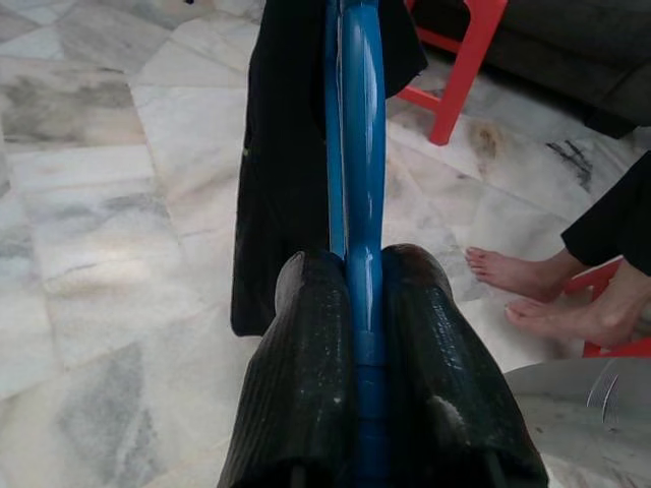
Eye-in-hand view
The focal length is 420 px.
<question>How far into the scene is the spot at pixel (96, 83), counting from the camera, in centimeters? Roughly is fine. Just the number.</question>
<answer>110</answer>
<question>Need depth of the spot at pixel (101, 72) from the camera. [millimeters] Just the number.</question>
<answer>1122</answer>
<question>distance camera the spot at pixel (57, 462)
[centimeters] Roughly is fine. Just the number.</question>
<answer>66</answer>
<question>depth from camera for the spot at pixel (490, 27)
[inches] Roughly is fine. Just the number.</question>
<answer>39</answer>
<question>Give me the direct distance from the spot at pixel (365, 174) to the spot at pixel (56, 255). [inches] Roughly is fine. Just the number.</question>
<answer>37</answer>
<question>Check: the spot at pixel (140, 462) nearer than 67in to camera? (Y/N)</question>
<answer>Y</answer>
